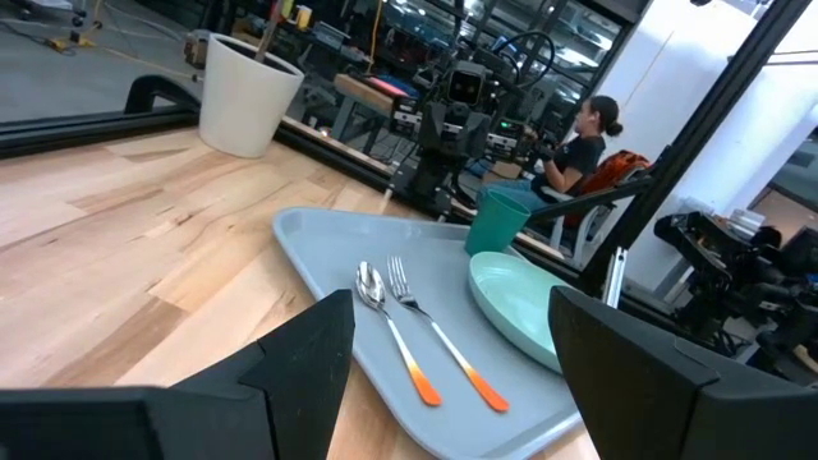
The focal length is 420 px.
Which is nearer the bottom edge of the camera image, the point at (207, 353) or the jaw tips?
the point at (207, 353)
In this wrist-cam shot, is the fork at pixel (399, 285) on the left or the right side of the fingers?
left
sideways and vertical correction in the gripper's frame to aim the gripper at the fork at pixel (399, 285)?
0.027 metres left, 0.167 metres down
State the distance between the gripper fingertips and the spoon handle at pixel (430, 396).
0.264 metres
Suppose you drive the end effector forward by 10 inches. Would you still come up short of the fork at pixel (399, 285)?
yes
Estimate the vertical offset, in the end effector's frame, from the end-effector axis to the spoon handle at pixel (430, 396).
0.190 metres down
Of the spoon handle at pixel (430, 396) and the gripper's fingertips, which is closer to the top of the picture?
the gripper's fingertips
